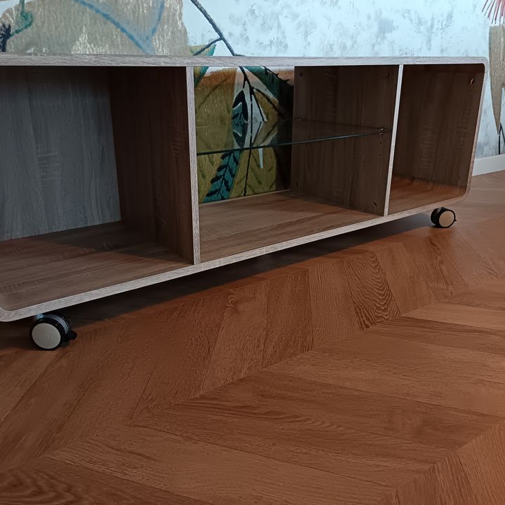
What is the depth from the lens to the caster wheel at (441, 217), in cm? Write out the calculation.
Edge pixels: (430, 217), (456, 217)
Real span across the line of sight ≈ 8.3 cm
Apparent span = 456 − 430 = 26 px
Focal length ≈ 490 px
Distance from the camera = focal length × real span ÷ apparent span = 490 × 8.3 ÷ 26 = 156.4 cm
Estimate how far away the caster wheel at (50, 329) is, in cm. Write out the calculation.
Edge pixels: (29, 334), (77, 334)
Real span across the line of sight ≈ 8.8 cm
Apparent span = 77 − 29 = 48 px
Distance from the camera = focal length × real span ÷ apparent span = 490 × 8.8 ÷ 48 = 89.8 cm
